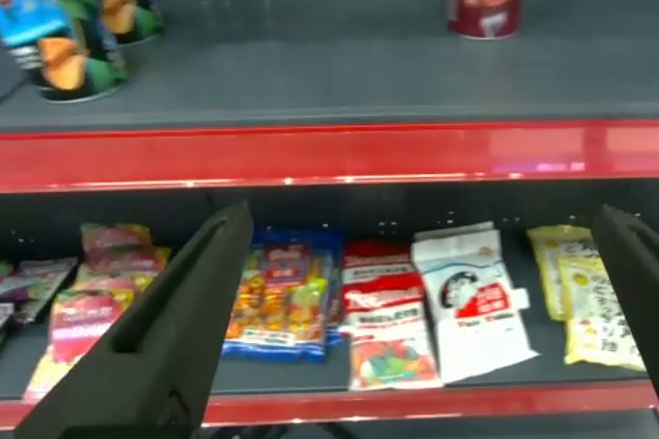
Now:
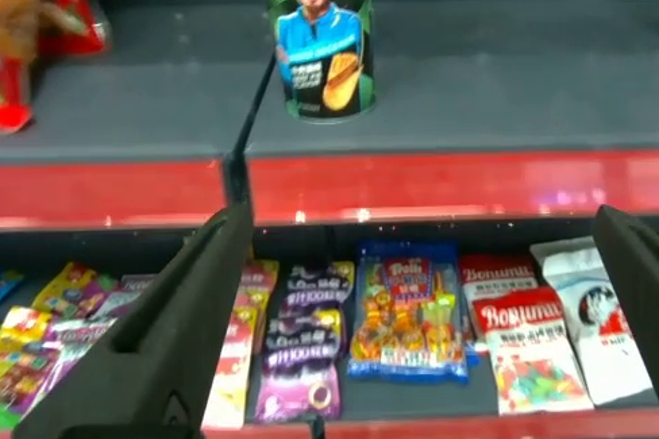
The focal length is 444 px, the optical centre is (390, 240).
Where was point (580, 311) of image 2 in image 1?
[440, 294]
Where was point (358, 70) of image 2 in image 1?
[80, 54]
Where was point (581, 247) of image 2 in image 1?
[457, 234]
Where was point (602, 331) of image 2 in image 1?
[461, 314]
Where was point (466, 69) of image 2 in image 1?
[234, 55]
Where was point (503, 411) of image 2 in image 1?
[352, 389]
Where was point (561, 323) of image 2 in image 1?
[417, 306]
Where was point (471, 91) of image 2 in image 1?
[219, 74]
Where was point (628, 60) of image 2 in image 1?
[393, 44]
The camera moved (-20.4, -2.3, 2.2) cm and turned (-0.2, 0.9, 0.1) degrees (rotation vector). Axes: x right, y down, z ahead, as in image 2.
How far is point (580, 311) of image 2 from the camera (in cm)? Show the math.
Same point in image 1: (440, 294)
Lens distortion: small
With the camera's turn undone = (440, 294) rotated by (0.2, -0.9, -0.1) degrees = (433, 292)
Parallax in x = 433 - 580 = -147 px
Pixels from centre = 433 - 390 = 43 px
Depth = (focal length · move right - pixels from centre · move ahead) / parallax = (444 · (-20.4) - 43 · 2.2) / (-147) = (-9057.6 - 94.6) / (-147) = -9152.2 / (-147) = 62.3 cm
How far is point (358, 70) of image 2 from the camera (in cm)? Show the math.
Same point in image 1: (80, 54)
Lens distortion: small
With the camera's turn undone = (80, 54) rotated by (0.2, -0.9, -0.1) degrees = (69, 51)
Parallax in x = 69 - 358 = -289 px
Pixels from centre = 69 - 390 = -321 px
Depth = (focal length · move right - pixels from centre · move ahead) / parallax = (444 · (-20.4) - (-321) · 2.2) / (-289) = (-9057.6 - (-706.2)) / (-289) = -8351.4 / (-289) = 28.9 cm
